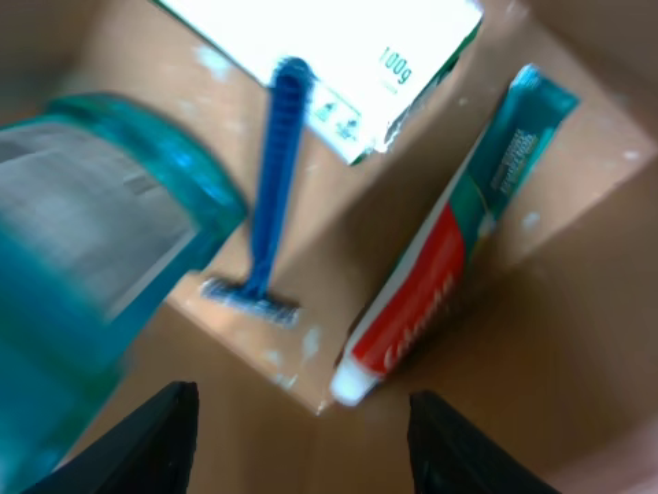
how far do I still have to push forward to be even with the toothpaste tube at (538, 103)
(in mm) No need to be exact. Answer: 80
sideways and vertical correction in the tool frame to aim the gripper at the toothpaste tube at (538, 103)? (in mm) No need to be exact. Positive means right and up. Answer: 78, 51
